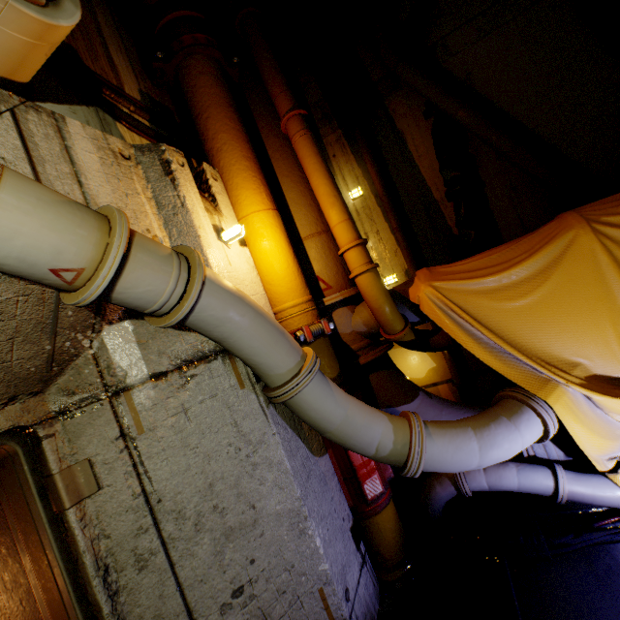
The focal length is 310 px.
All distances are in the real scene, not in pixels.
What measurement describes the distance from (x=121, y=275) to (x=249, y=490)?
1582mm

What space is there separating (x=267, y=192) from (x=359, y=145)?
2.01 metres

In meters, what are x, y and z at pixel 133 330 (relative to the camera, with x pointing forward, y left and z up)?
(1.93, 1.10, -0.13)

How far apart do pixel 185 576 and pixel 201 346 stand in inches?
52.7

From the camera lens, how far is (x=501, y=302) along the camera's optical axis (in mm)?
2869

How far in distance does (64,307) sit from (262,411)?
4.35 ft

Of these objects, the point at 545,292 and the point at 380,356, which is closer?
the point at 545,292

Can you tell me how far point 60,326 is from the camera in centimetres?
162

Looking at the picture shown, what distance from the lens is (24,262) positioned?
3.63 feet

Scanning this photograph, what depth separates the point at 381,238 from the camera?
4523 millimetres

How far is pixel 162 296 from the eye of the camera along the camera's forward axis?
4.94ft

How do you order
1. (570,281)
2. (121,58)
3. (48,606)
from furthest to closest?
(121,58) > (570,281) > (48,606)

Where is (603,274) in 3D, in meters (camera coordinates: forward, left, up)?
(2.63, -2.49, 0.30)

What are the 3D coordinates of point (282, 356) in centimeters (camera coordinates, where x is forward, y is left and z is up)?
(206, 18, -31)

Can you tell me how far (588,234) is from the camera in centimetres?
264

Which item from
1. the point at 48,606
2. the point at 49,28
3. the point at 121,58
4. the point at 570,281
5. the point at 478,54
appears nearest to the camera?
the point at 49,28

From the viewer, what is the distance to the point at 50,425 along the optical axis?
1651 millimetres

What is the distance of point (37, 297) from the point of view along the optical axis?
4.82ft

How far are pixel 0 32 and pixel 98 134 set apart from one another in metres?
0.55

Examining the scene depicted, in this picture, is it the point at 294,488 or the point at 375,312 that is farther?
the point at 375,312

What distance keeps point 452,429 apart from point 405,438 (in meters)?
0.40

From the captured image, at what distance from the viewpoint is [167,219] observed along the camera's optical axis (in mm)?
2170

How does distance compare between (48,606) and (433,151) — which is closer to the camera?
(48,606)
